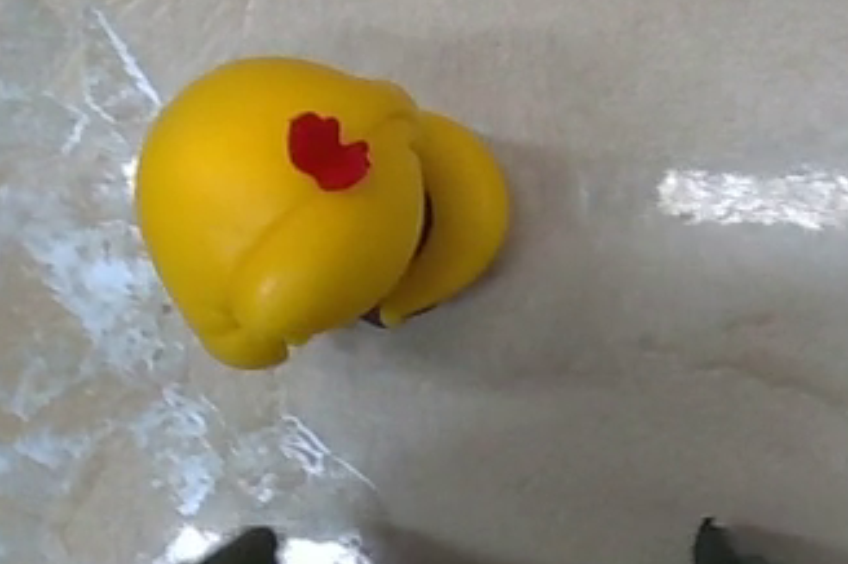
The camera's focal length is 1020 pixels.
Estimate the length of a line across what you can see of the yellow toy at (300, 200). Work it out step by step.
Physical size: about 4.3 cm
Opposite edges: (159, 271), (453, 124)
Apparent size = sqrt((453 - 159)^2 + (271 - 124)^2) = 329 px
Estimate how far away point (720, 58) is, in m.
0.145
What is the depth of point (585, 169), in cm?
15.2
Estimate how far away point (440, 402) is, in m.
0.161
